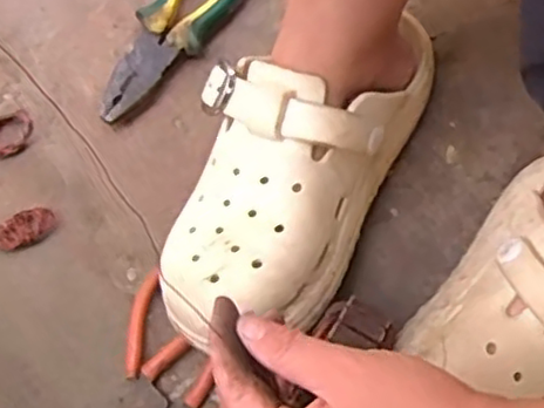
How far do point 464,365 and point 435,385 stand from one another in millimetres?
101

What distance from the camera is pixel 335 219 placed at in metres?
0.445

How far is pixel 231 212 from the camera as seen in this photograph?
435 mm

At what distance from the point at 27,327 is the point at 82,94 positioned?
0.533 feet

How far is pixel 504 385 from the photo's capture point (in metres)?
0.401

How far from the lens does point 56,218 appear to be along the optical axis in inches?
20.04

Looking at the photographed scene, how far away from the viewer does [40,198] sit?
1.686ft

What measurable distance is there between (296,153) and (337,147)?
2.3 cm

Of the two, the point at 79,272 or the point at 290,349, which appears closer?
the point at 290,349

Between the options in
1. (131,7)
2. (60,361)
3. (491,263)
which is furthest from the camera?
(131,7)

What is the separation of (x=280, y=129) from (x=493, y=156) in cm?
17.7

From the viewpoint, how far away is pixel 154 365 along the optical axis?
1.568 ft

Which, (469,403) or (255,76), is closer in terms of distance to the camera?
(469,403)

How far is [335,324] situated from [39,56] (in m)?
0.290

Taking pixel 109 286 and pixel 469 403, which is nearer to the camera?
pixel 469 403

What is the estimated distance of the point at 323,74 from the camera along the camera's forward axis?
0.418m

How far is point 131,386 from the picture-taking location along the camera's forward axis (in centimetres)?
48.1

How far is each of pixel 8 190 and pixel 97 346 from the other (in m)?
0.123

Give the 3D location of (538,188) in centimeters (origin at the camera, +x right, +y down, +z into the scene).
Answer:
(16.5, -1.0, 47.6)

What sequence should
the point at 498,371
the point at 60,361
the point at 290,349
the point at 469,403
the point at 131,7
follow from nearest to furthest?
the point at 469,403 → the point at 290,349 → the point at 498,371 → the point at 60,361 → the point at 131,7

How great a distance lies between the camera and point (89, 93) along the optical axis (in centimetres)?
52.9

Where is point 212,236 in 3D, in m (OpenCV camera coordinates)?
(-0.033, 0.018, 0.431)

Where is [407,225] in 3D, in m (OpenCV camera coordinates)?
(0.090, 0.014, 0.512)
